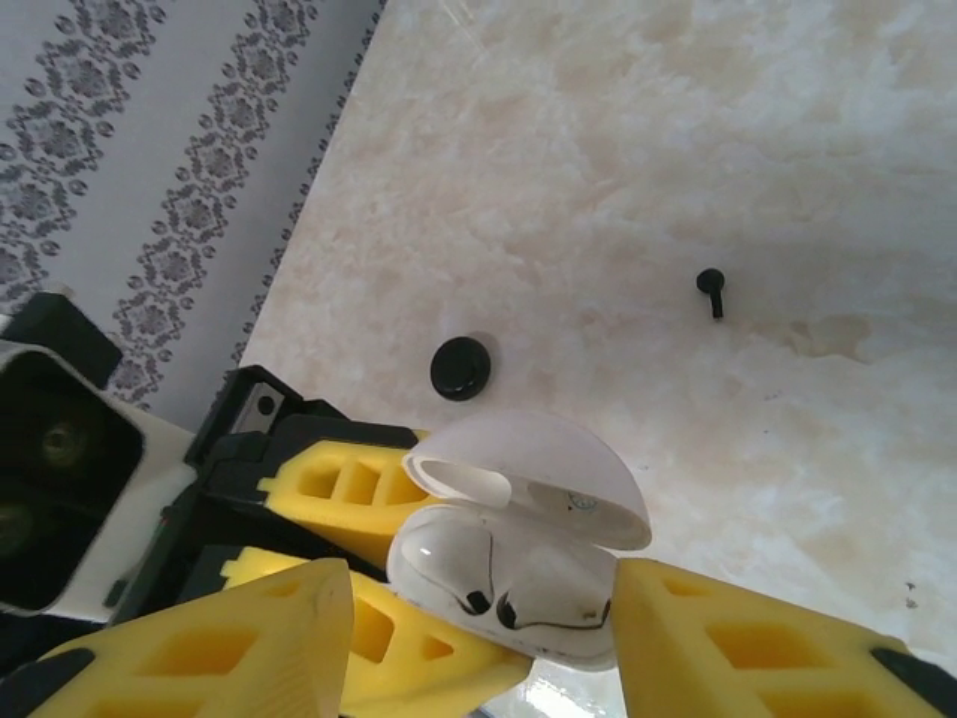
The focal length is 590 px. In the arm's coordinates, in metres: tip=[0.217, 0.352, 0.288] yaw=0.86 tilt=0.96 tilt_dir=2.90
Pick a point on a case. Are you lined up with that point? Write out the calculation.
Case: pixel (516, 576)
Where the gripper would land, going straight down: (519, 587)
Offset right in the image: about -0.001 m
Offset up in the image: about 0.002 m
Image right, in the arm's axes = (cos(yaw), sin(yaw)) = (cos(0.86), sin(0.86)) = (0.652, 0.758)
Image up, in the arm's axes = (-sin(yaw), cos(yaw)) = (-0.758, 0.652)
Move = offset right * image right + offset up * image up = -0.001 * (0.652, 0.758) + 0.002 * (-0.758, 0.652) = (-0.002, 0.001) m
Goal = tip + move = (0.217, 0.352) + (-0.002, 0.001) = (0.215, 0.353) m
Length of the move = sqrt((-0.002)^2 + 0.001^2) = 0.002 m
Lined up (within 0.02 m)? 0.002 < 0.02, so yes
